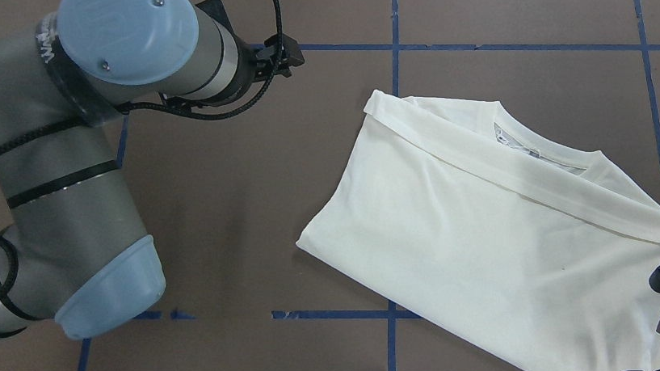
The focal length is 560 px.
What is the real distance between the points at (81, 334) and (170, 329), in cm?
38.5
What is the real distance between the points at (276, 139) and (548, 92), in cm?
42.2
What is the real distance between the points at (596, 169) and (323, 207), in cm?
39.8
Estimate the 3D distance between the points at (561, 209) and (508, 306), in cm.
15.6
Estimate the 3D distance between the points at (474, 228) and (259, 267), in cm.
30.2
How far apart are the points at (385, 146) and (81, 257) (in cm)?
48.1
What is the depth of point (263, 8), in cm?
92.7
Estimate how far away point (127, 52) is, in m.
0.36
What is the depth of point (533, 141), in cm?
84.3
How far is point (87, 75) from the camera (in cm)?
38.2
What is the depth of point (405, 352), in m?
0.74
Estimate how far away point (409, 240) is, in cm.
76.9
